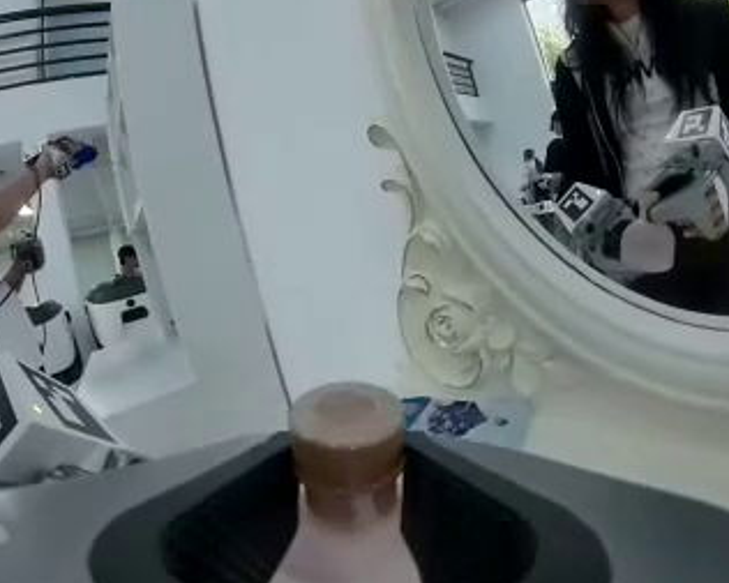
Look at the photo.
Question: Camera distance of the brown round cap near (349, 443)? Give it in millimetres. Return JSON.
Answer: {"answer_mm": 94}

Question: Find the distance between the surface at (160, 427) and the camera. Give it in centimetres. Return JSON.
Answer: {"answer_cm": 84.5}

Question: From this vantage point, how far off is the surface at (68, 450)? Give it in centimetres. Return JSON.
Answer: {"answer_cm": 11.1}

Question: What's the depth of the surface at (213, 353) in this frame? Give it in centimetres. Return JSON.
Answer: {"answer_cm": 90.9}

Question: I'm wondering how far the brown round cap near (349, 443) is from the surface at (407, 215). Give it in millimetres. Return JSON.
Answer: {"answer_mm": 302}

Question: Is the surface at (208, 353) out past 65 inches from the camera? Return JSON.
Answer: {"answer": false}

